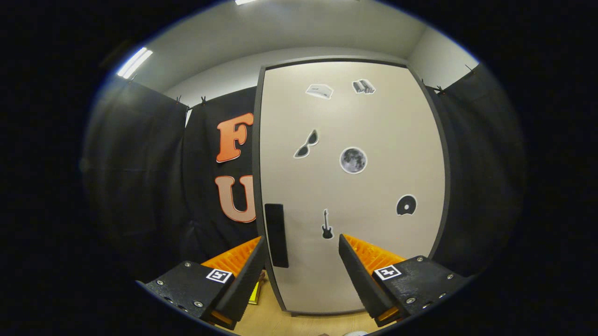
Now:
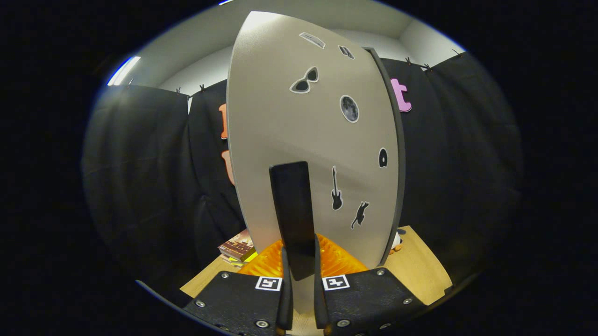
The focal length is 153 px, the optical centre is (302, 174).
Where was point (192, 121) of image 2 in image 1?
[188, 135]
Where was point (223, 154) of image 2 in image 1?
[217, 179]
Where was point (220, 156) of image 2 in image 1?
[214, 181]
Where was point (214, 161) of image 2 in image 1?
[207, 186]
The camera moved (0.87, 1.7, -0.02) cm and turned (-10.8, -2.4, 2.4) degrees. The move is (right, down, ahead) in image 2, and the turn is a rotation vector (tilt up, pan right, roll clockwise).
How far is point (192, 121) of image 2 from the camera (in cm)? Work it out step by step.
In image 1: (188, 135)
Lens distortion: too large to triangulate
Estimated depth ~ 72.8 cm
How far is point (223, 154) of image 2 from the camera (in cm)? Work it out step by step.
In image 1: (217, 179)
Lens distortion: too large to triangulate
Estimated depth ~ 77.5 cm
